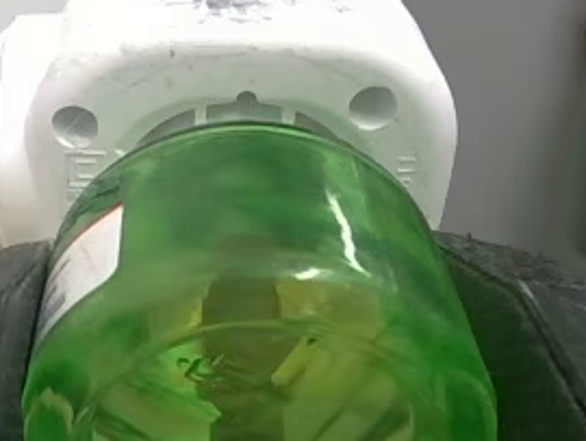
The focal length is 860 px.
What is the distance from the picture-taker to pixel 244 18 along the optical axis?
9.6 cm

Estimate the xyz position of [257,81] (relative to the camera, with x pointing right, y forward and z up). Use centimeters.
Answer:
(-0.4, 9.5, 1.5)

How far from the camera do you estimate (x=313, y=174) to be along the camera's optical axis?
0.263ft

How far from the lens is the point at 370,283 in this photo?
6.7cm

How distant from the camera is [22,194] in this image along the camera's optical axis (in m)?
0.106

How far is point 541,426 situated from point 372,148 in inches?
1.53

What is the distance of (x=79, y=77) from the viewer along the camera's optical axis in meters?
0.097

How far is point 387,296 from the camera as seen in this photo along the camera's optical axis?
0.068 meters

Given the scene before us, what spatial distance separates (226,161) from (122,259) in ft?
0.054

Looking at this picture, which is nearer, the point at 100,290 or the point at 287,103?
the point at 100,290

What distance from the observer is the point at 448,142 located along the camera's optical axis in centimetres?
10.4

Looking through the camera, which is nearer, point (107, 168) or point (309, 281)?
point (309, 281)

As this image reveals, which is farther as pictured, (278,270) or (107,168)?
(107,168)

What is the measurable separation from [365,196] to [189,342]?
2.1 cm

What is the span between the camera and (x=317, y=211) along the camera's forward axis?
7.3 centimetres

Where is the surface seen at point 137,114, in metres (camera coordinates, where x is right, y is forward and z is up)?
(-0.018, 0.096, 0.012)

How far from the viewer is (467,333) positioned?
7.4 centimetres

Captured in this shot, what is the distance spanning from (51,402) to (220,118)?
3.9cm

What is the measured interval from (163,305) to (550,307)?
0.032m

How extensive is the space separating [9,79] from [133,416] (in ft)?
0.183

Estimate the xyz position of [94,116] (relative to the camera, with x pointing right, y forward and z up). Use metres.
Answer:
(-0.024, 0.100, 0.012)
